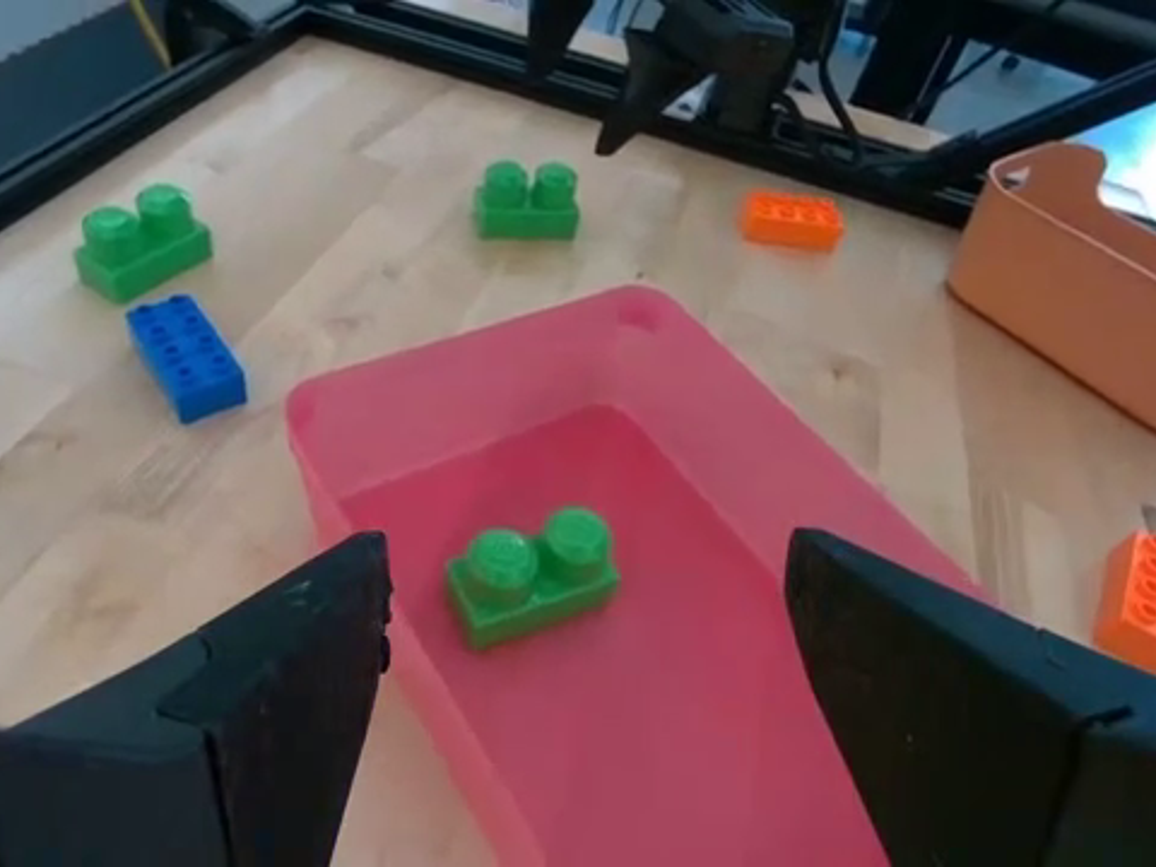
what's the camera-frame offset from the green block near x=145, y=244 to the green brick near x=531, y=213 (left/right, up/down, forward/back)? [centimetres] right 20.0 cm / up 3.9 cm / forward 8.0 cm
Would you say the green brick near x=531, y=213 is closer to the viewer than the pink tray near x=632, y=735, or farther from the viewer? farther
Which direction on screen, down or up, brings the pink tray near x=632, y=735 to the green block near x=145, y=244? up
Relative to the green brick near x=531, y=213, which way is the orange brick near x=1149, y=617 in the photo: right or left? right
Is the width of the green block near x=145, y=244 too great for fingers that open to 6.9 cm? no
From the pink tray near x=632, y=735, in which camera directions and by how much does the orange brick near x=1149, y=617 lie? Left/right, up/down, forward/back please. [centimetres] right 23.1 cm / up 3.1 cm / forward 4.8 cm
